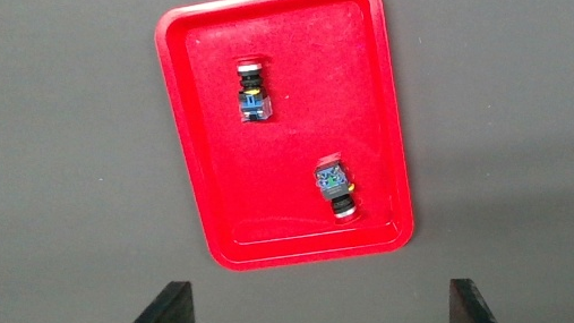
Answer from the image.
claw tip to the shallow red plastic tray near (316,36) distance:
407 mm
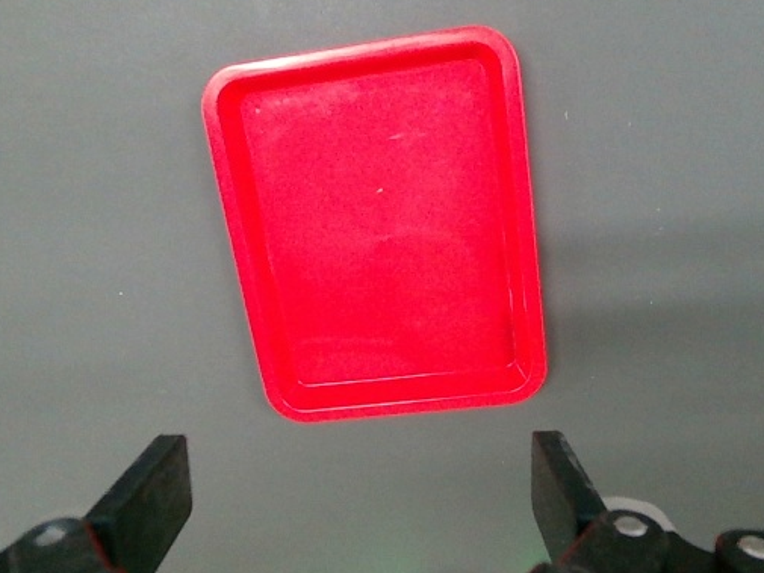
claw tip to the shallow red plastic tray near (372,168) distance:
382 mm
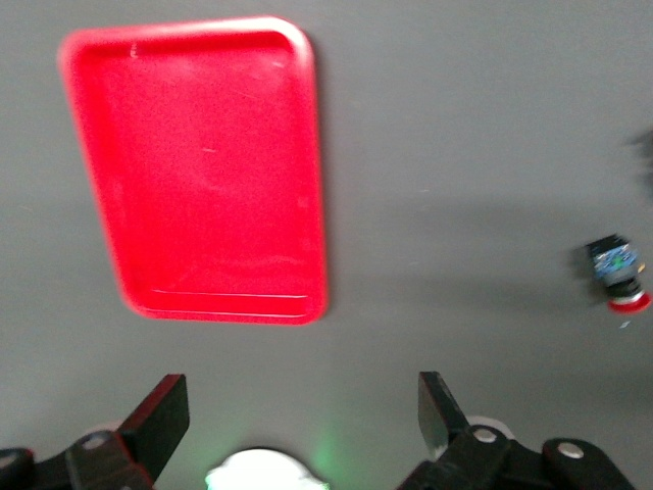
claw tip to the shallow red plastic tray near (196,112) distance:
371 mm
